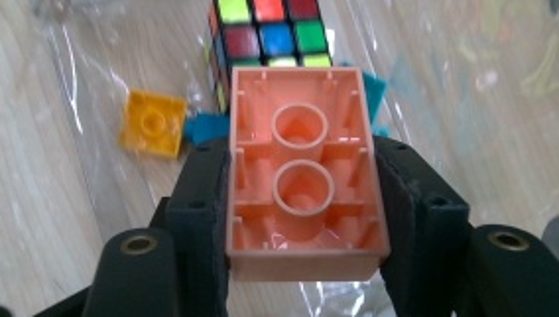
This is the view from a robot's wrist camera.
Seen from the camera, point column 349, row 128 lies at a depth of 10.0 cm.
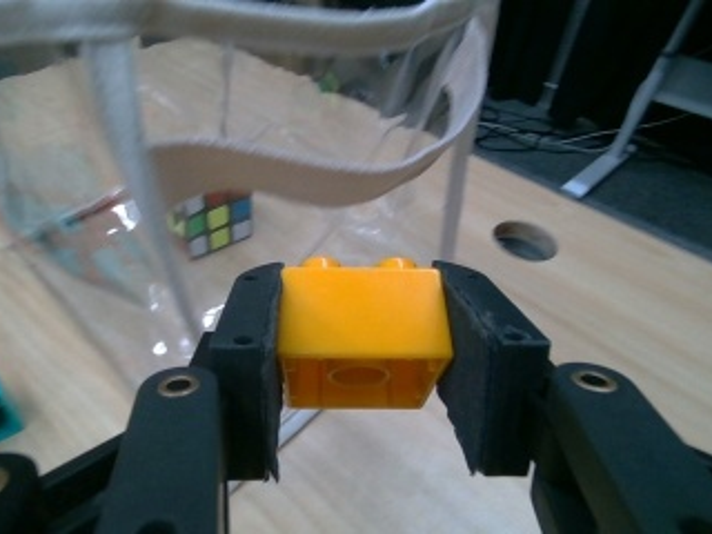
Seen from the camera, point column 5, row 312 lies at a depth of 28.3 cm.
